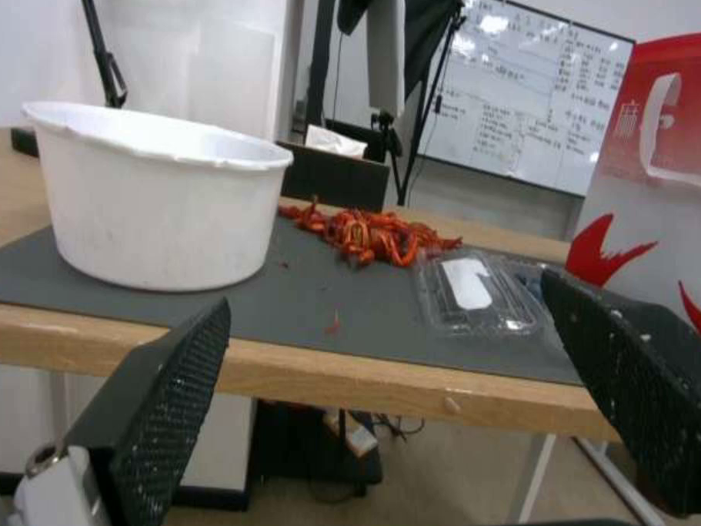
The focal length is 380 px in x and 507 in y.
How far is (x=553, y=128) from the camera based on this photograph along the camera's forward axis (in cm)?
280.0

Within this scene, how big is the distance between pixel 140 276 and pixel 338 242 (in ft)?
0.85

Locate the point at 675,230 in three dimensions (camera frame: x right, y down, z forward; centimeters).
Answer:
(43.1, -3.2, 48.7)

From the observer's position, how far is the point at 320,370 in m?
0.27

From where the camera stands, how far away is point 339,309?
35.0 centimetres

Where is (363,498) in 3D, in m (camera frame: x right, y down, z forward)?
(0.044, 0.582, 1.227)

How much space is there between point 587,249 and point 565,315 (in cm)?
59.9

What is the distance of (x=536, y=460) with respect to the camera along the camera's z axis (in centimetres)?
105.5

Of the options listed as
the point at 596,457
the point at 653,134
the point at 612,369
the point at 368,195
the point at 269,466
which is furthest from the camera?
the point at 596,457

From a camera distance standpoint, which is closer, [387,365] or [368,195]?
[387,365]

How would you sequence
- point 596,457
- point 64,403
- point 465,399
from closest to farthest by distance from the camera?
point 465,399, point 64,403, point 596,457

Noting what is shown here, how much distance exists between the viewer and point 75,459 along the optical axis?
0.06m

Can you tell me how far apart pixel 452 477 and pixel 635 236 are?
3.503ft

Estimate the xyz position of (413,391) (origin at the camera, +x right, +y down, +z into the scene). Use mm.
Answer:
(47, 71, 274)

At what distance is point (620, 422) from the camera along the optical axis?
0.279ft

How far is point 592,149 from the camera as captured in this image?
2879mm

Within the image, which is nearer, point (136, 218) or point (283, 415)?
point (136, 218)

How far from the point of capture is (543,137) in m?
2.81

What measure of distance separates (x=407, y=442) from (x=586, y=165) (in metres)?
2.43

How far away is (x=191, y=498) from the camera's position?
1.07 metres

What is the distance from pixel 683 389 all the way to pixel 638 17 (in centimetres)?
364.6

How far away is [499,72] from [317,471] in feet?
7.88

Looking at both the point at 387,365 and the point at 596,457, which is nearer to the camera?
the point at 387,365
